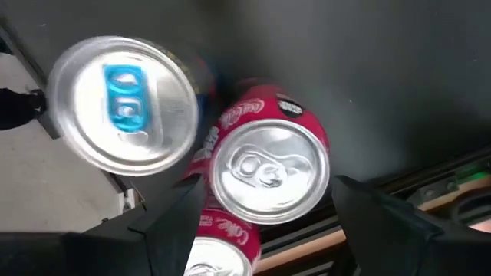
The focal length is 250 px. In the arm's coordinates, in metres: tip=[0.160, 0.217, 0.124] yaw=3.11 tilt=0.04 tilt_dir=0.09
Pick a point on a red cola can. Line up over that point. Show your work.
Red cola can: pixel (225, 250)
Where the gripper would land: (268, 176)
Error right in the image ≈ -0.022 m
Error up in the image ≈ -0.048 m
Image right, in the arm's axes = (cos(yaw), sin(yaw)) = (cos(3.11), sin(3.11)) = (-1.000, 0.032)
Image up, in the arm's axes = (-sin(yaw), cos(yaw)) = (-0.032, -1.000)
Move = error right × image right + error up × image up = -0.022 × (-1.000, 0.032) + (-0.048) × (-0.032, -1.000) = (0.024, 0.047) m
Goal = tip + move = (0.160, 0.217) + (0.024, 0.047) = (0.184, 0.264) m
Length of the move = √(0.024² + 0.047²) = 0.053 m
Already lined up (within 0.02 m)? 0.053 ≥ 0.02, so no
